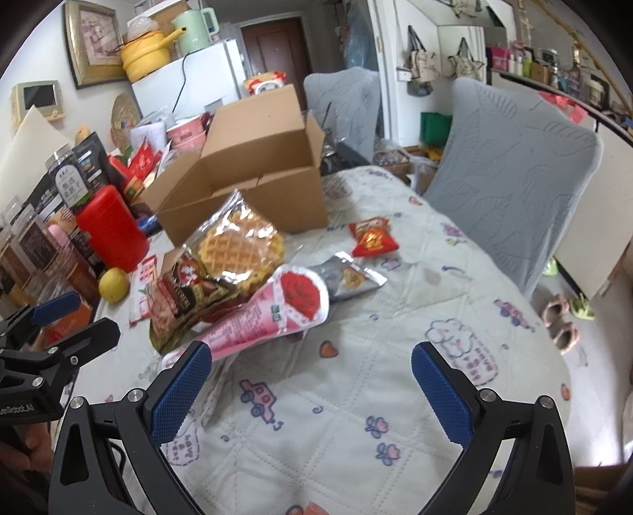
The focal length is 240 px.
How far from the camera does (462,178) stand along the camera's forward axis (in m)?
0.513

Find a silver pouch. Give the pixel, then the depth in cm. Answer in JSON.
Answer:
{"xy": [352, 277], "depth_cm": 22.6}

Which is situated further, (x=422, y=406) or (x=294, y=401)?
(x=294, y=401)

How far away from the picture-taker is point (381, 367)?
178mm

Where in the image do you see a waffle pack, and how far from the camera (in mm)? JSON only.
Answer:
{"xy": [241, 246], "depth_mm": 232}

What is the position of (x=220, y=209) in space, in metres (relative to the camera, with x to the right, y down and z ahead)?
(-0.105, -0.070, 0.260)

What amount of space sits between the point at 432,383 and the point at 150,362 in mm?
284

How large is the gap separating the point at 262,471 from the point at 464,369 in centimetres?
18.0

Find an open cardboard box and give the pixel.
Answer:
[253,186]

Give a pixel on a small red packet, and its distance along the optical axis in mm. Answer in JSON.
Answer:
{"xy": [372, 240], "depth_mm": 259}

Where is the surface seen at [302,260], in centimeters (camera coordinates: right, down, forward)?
(-1.2, -1.2, 29.2)

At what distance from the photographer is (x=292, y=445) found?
156mm

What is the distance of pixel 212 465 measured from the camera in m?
0.146

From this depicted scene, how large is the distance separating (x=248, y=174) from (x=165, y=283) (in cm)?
37.2

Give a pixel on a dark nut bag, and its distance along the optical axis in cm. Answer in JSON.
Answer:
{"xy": [186, 301], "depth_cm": 17.9}

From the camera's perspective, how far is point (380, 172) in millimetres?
411

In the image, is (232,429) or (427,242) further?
(427,242)

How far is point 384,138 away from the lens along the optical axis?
184.7cm

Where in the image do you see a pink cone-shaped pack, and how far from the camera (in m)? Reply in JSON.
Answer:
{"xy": [273, 313], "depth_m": 0.187}

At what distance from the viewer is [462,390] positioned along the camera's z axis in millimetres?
65

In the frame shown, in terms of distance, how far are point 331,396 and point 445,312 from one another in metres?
0.132

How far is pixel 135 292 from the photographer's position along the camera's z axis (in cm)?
30.0

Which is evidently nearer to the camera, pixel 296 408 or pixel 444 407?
pixel 444 407
